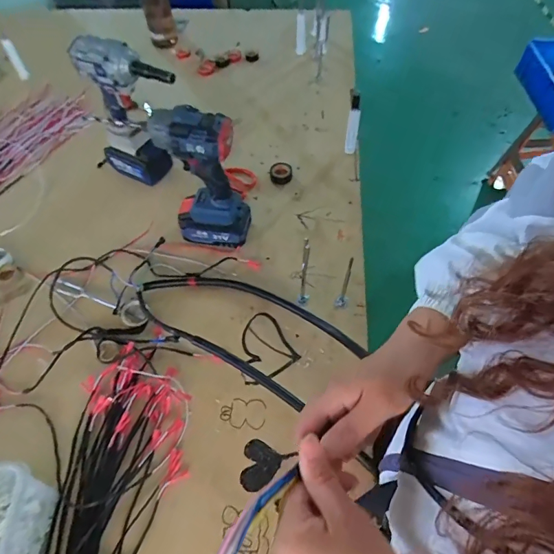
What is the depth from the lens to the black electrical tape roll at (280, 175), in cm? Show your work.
Edges: (269, 173), (292, 173)
Real size across the line of sight ≈ 5.0 cm
Apparent size = 292 - 269 = 23 px
Focal length ≈ 410 px
Depth = focal length × real size / apparent size = 410 × 5.0 / 23 = 89.1 cm
